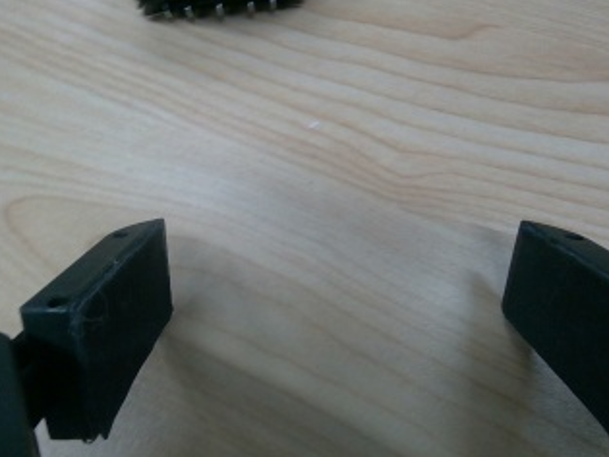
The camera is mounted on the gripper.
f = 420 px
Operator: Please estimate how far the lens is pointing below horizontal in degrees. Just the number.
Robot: 62
